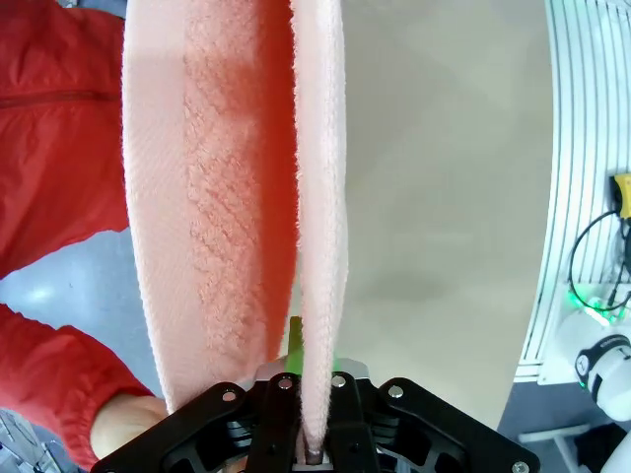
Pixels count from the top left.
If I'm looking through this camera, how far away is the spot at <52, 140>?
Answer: 32.3cm
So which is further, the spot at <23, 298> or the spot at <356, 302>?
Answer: the spot at <23, 298>
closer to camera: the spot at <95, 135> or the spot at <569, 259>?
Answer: the spot at <95, 135>
